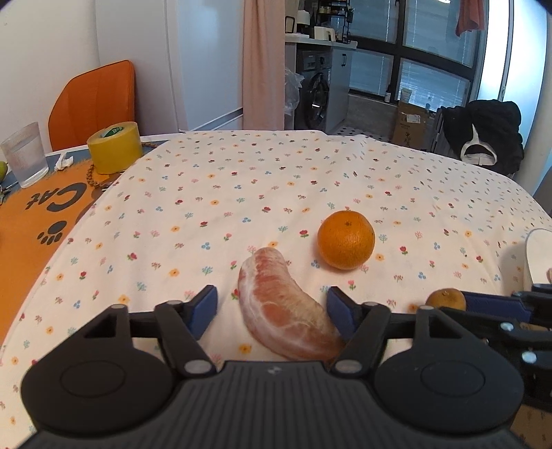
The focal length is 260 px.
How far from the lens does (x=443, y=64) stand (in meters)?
1.670

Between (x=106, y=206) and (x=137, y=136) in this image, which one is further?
(x=137, y=136)

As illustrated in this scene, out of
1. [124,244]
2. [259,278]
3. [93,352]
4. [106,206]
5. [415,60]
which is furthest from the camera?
[415,60]

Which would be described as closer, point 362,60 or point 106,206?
point 106,206

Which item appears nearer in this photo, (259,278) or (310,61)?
(259,278)

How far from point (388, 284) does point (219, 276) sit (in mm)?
124

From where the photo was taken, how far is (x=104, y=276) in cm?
16.3

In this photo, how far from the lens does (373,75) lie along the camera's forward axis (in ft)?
7.097

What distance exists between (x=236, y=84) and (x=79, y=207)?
87.9 cm

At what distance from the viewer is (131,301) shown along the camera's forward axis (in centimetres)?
14.8

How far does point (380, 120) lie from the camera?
7.561 feet

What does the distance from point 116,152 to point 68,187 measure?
97 mm

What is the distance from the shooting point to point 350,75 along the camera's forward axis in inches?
84.18

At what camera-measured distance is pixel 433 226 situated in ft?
0.709

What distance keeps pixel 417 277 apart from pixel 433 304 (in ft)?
0.181

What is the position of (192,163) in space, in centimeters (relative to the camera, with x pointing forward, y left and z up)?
(30.2, 10.1, 8.4)

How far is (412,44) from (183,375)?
2.844m

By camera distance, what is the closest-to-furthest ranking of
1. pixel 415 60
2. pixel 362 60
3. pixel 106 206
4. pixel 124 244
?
pixel 124 244 → pixel 106 206 → pixel 415 60 → pixel 362 60

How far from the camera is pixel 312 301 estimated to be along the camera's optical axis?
0.476ft

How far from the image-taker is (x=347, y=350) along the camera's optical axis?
6.7 cm

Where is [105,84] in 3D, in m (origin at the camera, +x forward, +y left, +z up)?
(0.672, 0.612, 0.531)

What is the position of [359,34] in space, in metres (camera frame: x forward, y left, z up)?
(1.941, -0.871, 1.995)

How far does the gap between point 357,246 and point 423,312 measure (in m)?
0.084
